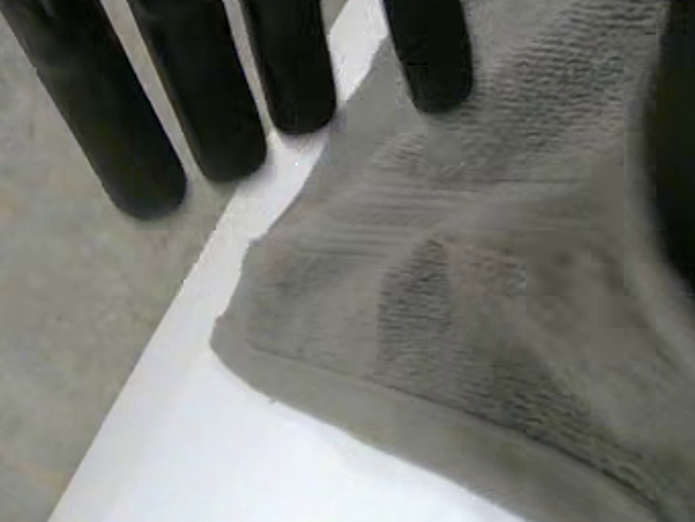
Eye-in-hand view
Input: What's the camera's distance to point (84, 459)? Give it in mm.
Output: 636 millimetres.
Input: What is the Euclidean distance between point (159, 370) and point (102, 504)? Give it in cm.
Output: 9.6 centimetres.
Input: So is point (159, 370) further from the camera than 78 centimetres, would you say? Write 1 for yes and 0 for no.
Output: 0
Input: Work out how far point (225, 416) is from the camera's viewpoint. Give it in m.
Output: 0.402 metres.
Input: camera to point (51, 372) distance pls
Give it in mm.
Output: 627 millimetres.
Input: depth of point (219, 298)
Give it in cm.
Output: 52.4 centimetres.
